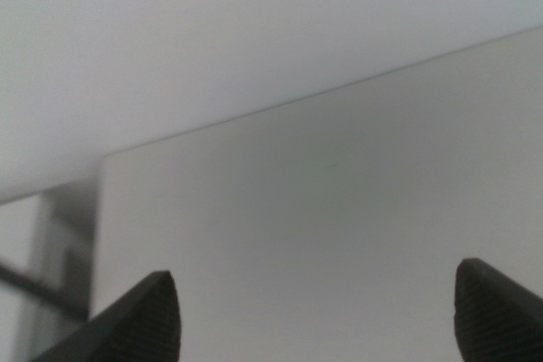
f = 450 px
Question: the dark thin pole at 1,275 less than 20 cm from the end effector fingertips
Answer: no

